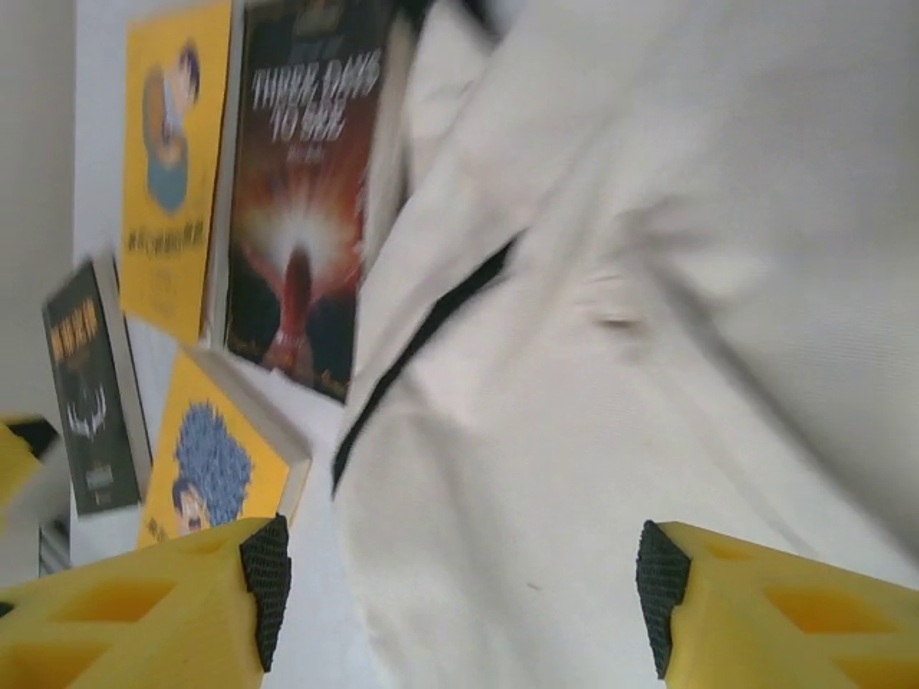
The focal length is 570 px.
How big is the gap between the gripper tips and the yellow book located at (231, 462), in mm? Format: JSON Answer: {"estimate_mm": 297}
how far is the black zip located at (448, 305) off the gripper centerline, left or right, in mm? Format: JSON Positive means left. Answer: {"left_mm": 6}
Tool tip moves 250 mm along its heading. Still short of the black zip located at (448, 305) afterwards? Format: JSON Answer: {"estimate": false}
